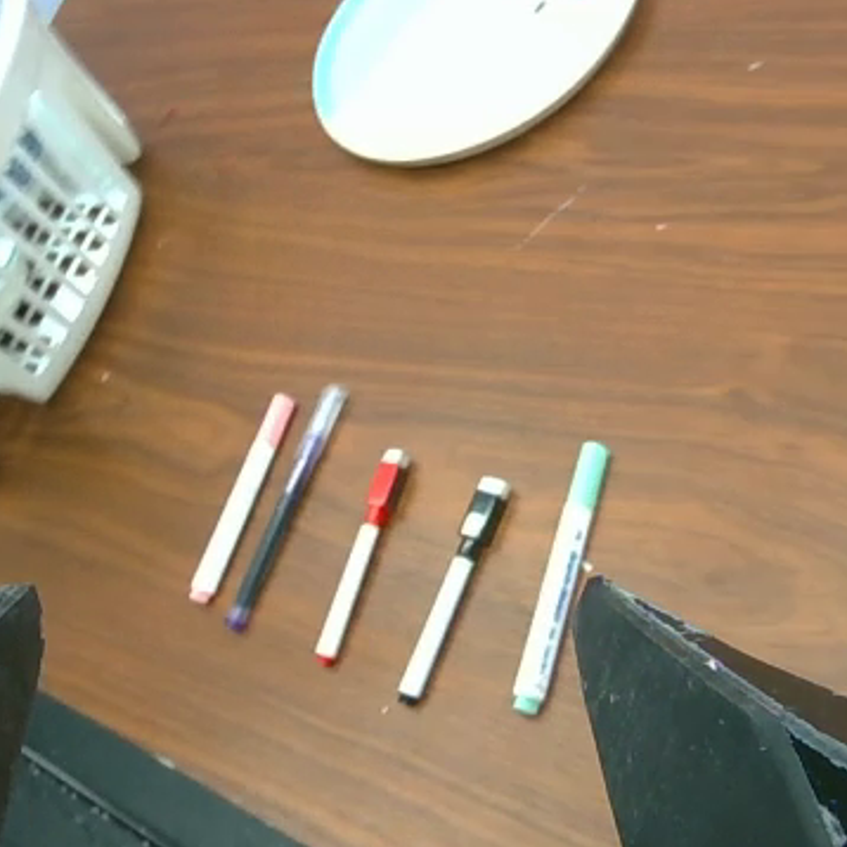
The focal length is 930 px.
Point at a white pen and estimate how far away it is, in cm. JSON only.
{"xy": [542, 644], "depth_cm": 39.2}
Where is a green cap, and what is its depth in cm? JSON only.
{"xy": [595, 455], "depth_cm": 41.5}
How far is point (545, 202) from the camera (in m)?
0.492
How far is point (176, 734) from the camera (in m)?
0.481
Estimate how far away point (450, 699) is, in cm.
41.3
